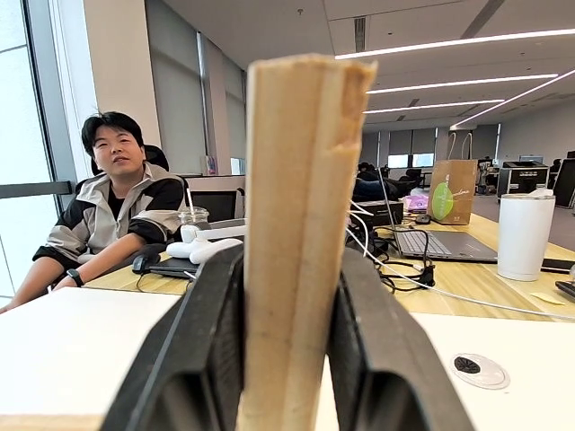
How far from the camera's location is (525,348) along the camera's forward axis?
0.339 meters

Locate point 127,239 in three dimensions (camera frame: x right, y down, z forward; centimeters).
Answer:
(-53.8, 2.1, 92.3)

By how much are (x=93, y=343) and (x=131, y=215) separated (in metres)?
0.743

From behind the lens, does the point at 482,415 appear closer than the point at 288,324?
No

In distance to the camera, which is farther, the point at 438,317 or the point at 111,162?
the point at 111,162

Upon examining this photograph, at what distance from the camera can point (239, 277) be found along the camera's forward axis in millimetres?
75

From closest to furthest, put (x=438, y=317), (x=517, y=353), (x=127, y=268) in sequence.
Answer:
(x=517, y=353), (x=438, y=317), (x=127, y=268)

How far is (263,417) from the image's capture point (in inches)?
3.19

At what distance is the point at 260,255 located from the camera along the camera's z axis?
6.5 cm

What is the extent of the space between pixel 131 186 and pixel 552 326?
3.854 ft

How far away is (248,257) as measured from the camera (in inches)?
2.62

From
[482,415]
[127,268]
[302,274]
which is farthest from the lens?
[127,268]

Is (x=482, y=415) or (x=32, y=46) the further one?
(x=32, y=46)

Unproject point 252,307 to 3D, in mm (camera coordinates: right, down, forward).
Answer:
(-9, 19, 69)

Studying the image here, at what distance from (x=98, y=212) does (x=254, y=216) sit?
3.815ft

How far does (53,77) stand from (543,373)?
2.102 m

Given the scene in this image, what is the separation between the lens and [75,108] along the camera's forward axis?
142.0cm

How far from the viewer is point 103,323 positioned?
1.402ft

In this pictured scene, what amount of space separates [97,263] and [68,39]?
128.9 centimetres

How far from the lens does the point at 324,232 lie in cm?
6.3

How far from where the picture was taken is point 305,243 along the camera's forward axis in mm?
64

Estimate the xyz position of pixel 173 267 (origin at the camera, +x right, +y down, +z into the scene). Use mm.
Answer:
(-259, 79, 627)

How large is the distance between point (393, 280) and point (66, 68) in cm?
182.6
